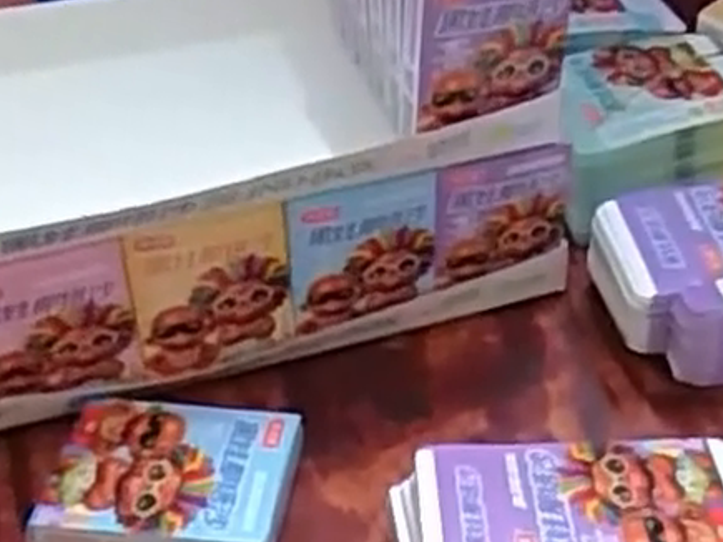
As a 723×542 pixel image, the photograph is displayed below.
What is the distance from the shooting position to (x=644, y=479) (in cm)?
46.9

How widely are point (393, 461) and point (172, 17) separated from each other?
0.237m

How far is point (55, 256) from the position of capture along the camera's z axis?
1.573 feet

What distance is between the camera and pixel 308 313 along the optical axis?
547 millimetres

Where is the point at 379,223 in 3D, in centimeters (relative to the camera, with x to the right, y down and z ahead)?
(0.8, -2.1, 52.3)

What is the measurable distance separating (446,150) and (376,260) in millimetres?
68

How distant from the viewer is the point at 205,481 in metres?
0.496

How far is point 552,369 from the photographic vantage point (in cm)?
55.8

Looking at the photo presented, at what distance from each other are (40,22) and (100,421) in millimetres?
190

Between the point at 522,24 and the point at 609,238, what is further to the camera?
the point at 609,238

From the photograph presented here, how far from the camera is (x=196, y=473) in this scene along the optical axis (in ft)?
1.636

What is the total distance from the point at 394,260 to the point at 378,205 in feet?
0.115

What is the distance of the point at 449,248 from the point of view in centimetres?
55.0

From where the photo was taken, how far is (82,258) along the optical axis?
1.595 feet

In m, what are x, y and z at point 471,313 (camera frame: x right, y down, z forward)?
(0.053, 0.020, 0.578)

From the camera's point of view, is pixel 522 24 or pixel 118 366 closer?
pixel 522 24

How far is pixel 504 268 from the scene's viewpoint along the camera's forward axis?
56.2 centimetres

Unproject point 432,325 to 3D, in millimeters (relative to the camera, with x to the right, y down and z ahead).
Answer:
(34, 25, 575)

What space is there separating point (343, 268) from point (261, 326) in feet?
0.143

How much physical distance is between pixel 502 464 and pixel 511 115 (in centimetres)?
14.3
